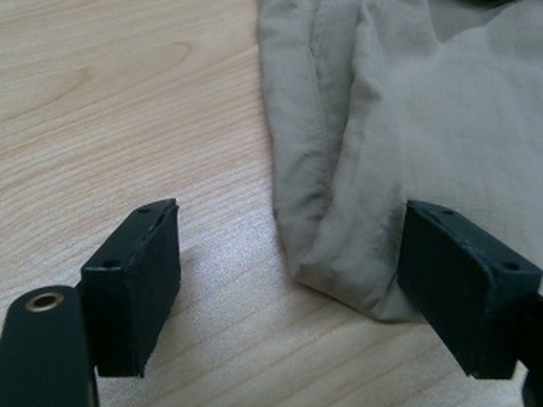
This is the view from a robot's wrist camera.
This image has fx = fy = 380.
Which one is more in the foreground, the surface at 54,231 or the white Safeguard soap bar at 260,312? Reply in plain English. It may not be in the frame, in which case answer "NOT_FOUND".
NOT_FOUND

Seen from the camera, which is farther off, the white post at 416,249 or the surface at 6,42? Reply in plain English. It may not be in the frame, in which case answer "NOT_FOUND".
NOT_FOUND

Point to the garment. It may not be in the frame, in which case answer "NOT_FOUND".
345,264

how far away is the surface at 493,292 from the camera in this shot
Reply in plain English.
I'd estimate 67mm.

